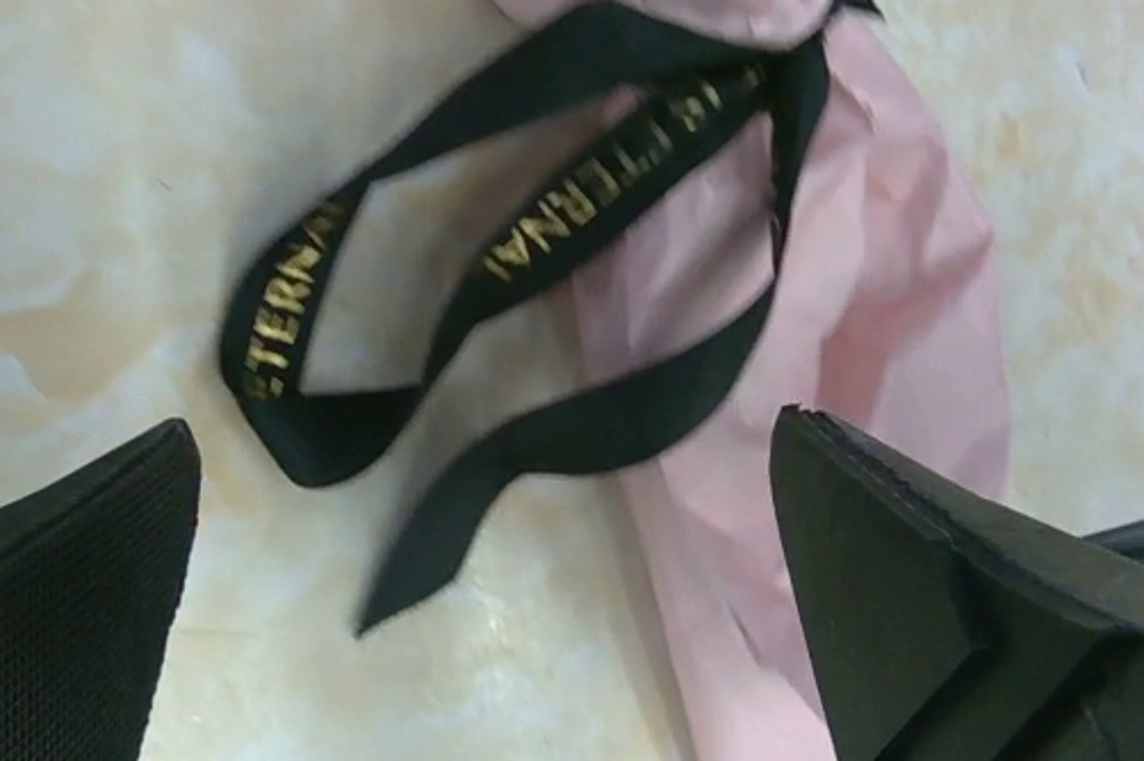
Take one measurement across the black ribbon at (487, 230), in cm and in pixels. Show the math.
Real span ≈ 17.1 cm
Endpoints: (220, 360), (827, 66)
Span in pixels = √((827 - 220)² + (360 - 66)²) = 674 px
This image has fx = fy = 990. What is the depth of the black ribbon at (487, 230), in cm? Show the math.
Distance = focal length × real span / span in pixels = 990 × 17.1 / 674 = 25.1 cm
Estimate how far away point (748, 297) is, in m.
0.241
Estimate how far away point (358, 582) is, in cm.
27.2
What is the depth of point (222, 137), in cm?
26.1
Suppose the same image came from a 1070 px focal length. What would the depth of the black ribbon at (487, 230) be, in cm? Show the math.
Distance = focal length × real span / span in pixels = 1070 × 17.1 / 674 = 27.1 cm
